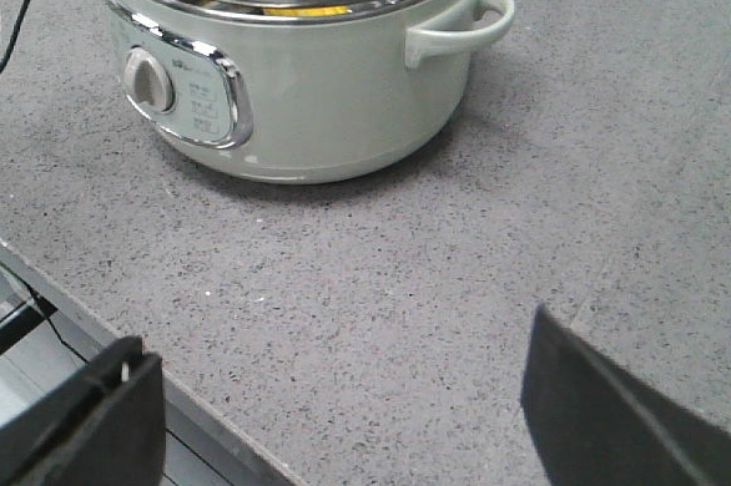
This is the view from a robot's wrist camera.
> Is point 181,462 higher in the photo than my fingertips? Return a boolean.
False.
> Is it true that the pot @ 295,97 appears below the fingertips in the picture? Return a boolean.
False.
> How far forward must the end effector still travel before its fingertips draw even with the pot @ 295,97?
The pot @ 295,97 is 0.245 m ahead.
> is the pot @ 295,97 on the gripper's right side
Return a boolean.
false
